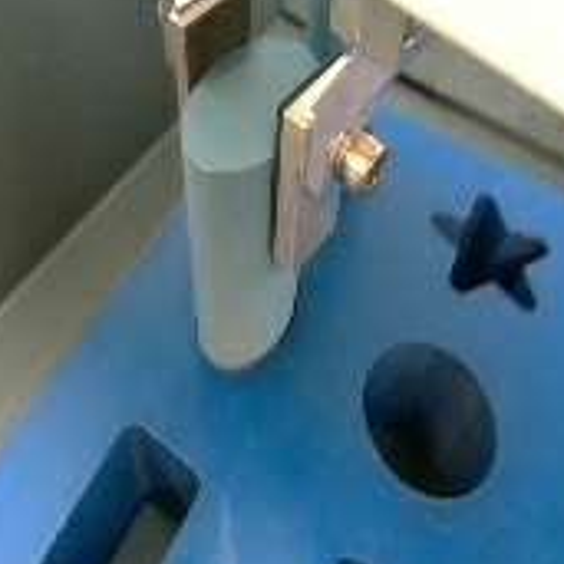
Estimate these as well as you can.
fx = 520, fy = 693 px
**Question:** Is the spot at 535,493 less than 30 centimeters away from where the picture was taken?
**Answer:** yes

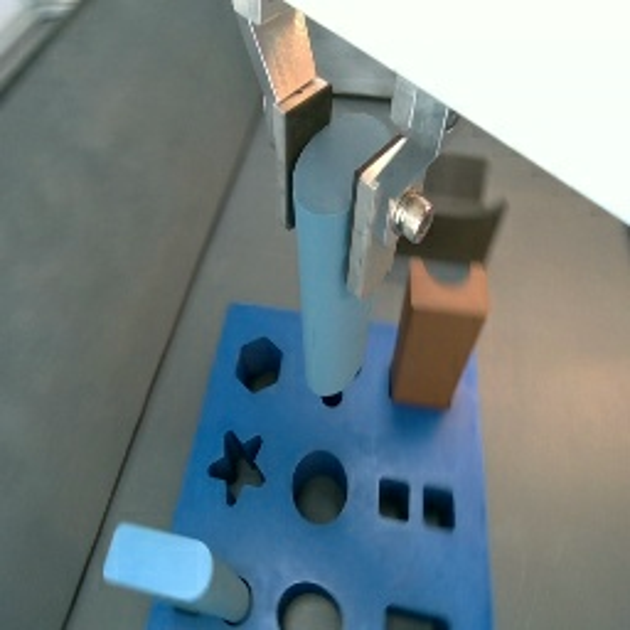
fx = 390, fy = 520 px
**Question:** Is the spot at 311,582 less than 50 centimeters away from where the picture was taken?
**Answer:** yes

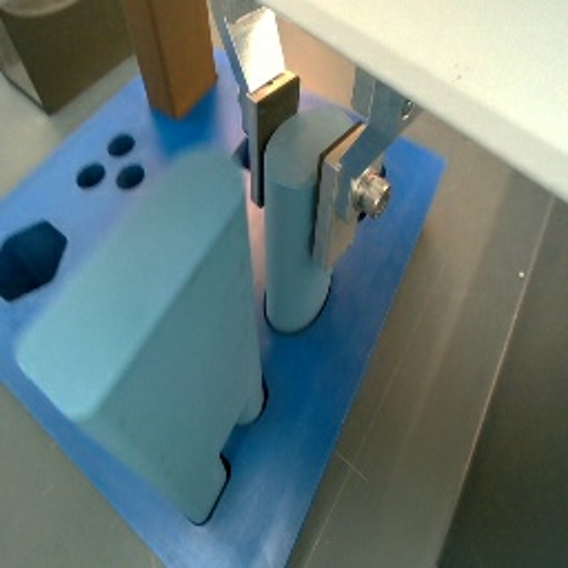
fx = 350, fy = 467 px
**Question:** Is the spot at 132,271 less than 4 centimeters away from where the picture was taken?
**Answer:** no

